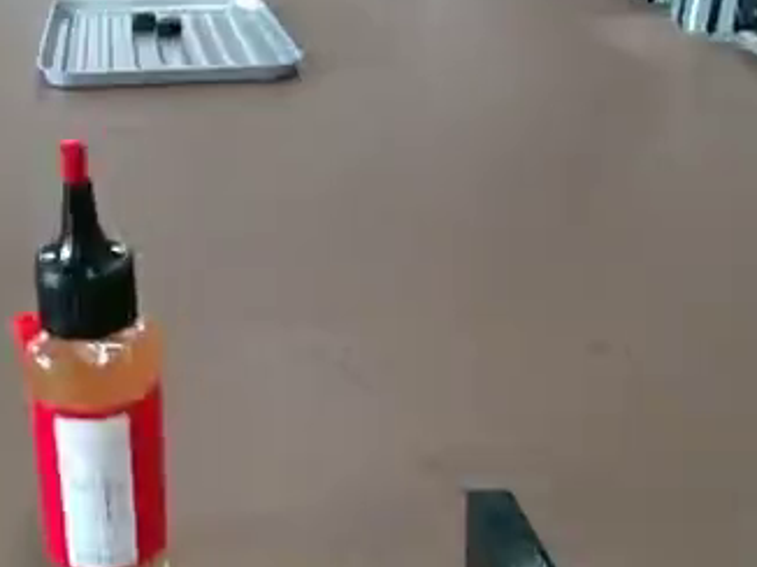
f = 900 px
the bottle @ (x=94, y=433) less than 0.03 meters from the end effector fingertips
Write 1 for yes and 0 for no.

0

